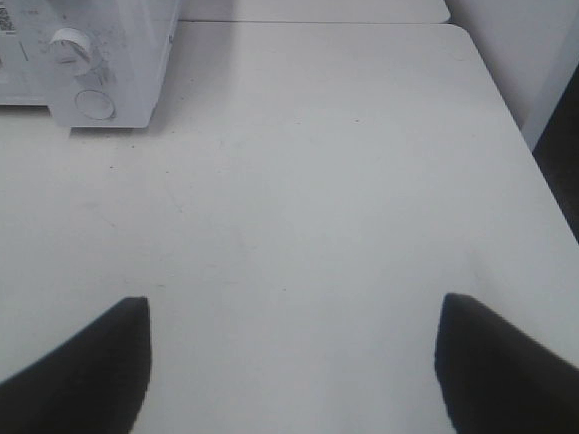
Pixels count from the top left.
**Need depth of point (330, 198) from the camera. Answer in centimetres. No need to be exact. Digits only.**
48

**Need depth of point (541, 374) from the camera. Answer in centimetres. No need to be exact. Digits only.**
8

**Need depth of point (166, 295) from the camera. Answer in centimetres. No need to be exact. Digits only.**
41

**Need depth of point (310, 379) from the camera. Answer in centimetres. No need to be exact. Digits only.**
36

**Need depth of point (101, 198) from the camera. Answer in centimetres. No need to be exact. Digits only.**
47

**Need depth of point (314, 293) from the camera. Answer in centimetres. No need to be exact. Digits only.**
41

